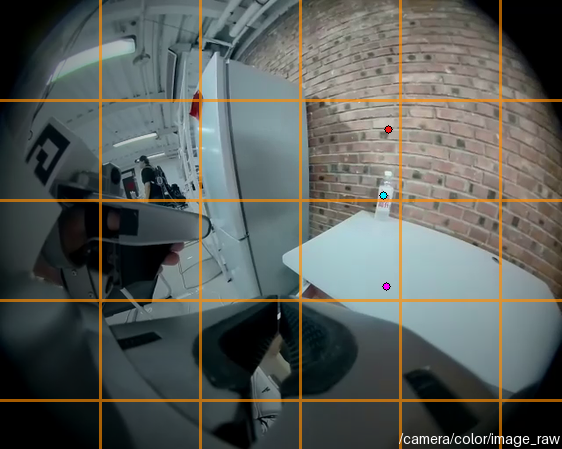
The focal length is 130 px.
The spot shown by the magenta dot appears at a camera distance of 9.3 inches.
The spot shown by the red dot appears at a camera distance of 16.6 inches.
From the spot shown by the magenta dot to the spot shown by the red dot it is 26.2 inches.
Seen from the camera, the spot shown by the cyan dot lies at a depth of 18.8 inches.
